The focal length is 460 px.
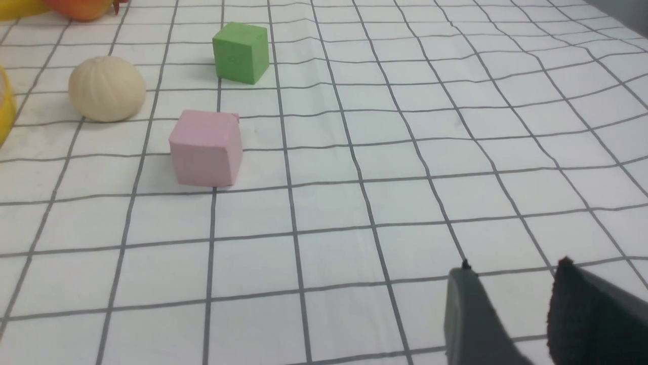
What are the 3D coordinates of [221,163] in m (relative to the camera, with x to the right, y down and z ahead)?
(-0.069, -0.017, 0.284)

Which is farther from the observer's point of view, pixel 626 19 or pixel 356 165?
pixel 626 19

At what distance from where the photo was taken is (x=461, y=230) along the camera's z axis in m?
0.28

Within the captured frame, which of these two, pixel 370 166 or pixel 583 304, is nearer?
pixel 583 304

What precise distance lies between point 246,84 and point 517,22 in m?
0.32

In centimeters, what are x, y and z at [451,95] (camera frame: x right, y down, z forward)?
(10.0, -8.2, 39.2)

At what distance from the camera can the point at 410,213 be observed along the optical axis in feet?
0.94

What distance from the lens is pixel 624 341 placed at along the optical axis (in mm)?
91

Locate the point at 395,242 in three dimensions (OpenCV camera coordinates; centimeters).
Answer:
(3.6, 3.0, 26.9)

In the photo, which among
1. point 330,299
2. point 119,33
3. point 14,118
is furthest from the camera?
point 119,33

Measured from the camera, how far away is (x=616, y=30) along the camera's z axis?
0.51 metres

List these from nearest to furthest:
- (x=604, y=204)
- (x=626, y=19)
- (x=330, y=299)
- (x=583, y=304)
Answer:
(x=583, y=304), (x=330, y=299), (x=604, y=204), (x=626, y=19)

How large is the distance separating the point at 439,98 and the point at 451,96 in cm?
1.2

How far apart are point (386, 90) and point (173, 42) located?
209mm

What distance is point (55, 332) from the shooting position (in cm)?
22.3

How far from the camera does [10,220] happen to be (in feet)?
0.89

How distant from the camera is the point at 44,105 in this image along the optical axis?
1.174 ft

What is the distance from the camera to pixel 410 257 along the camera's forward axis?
10.32 inches

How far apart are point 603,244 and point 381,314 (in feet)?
0.48

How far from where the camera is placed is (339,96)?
38.2cm

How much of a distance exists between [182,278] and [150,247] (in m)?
0.03

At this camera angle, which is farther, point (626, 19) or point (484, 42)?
point (626, 19)

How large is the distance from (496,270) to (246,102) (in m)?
0.23
